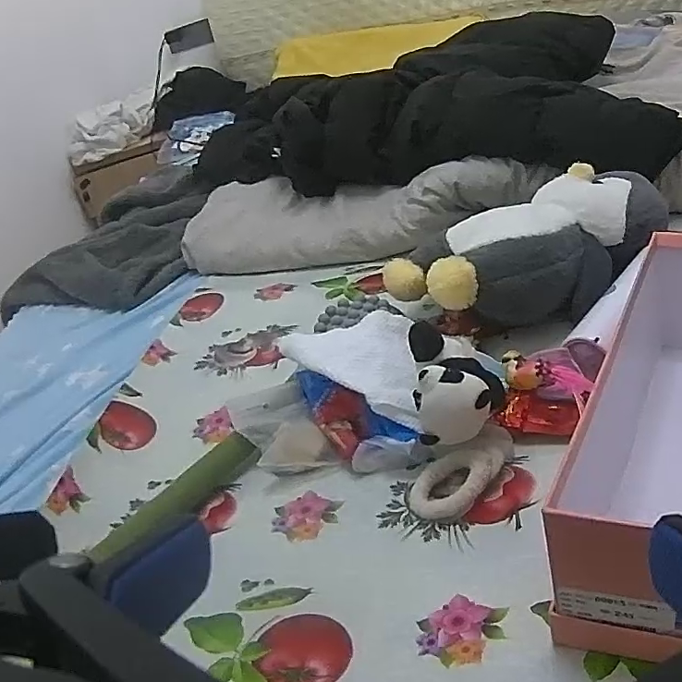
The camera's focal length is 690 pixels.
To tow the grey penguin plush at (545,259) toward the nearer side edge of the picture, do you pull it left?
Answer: no
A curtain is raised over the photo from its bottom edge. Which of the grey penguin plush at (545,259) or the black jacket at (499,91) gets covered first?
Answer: the grey penguin plush
